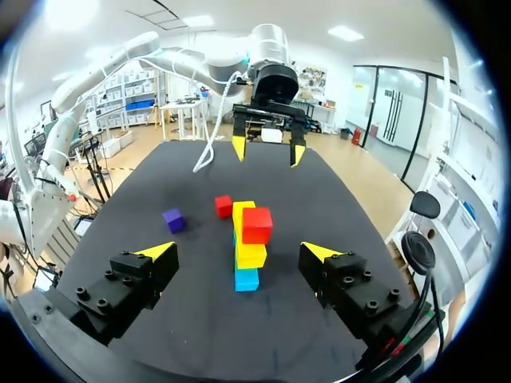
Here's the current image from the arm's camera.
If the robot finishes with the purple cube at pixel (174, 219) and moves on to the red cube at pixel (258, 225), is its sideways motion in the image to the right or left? right
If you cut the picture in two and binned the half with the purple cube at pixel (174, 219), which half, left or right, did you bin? left
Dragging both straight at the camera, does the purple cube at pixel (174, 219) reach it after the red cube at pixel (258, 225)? yes
